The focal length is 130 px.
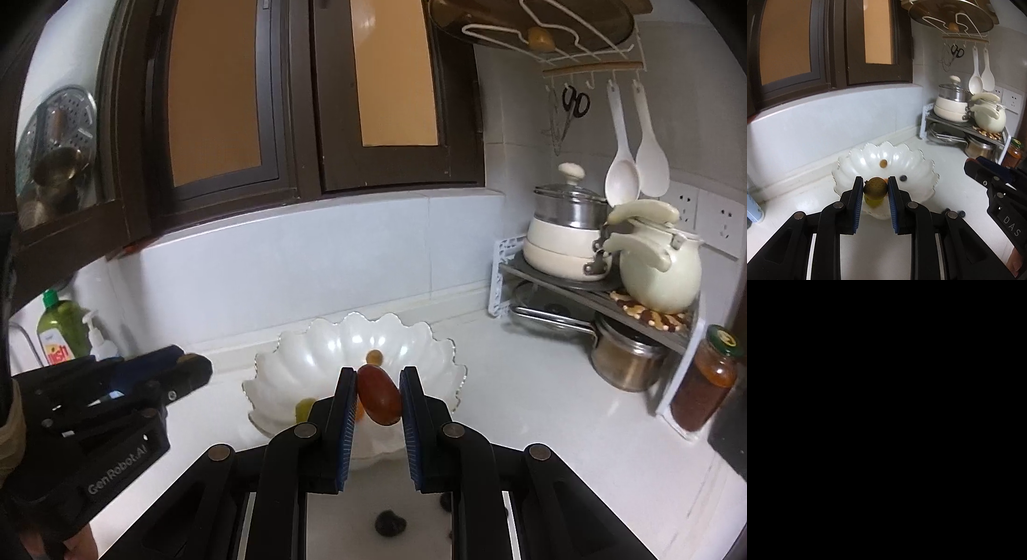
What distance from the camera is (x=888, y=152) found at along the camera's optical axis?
45.8 centimetres

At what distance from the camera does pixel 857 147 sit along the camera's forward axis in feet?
1.556

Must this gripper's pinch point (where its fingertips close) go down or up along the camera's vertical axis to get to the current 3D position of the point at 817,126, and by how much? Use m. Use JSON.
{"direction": "up", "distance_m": 0.081}

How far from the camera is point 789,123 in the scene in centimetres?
28.1

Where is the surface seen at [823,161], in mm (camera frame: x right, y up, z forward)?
(-205, -69, 390)

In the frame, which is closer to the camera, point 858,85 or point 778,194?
point 778,194

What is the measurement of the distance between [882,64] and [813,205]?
0.559m

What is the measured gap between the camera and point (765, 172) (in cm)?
25.8

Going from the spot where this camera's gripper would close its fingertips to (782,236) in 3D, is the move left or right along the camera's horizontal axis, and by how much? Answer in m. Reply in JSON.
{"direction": "left", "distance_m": 0.042}

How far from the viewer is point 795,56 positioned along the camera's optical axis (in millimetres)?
316

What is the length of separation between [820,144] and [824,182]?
12.5 centimetres

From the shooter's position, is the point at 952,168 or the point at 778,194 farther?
the point at 952,168

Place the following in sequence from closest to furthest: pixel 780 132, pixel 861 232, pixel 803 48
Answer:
pixel 861 232 → pixel 780 132 → pixel 803 48

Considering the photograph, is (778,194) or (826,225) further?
(778,194)

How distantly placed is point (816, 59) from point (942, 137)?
0.579 meters

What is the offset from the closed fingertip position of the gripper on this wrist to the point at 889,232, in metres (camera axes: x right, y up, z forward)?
(0.022, -0.167, 0.120)

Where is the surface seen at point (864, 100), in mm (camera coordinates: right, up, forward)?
(-72, 129, 419)

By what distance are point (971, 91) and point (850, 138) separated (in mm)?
525

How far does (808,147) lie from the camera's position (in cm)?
34.2

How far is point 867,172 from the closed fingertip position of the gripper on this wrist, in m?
0.300

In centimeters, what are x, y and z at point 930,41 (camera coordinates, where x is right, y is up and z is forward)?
(22.5, 48.7, 49.7)

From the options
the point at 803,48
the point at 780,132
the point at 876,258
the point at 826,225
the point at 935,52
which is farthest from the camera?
the point at 935,52

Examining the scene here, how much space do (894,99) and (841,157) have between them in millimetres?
299

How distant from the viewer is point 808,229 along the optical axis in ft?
0.184

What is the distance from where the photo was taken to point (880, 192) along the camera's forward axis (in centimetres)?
11.4

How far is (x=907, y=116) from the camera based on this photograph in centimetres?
59.5

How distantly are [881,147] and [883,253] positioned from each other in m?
0.335
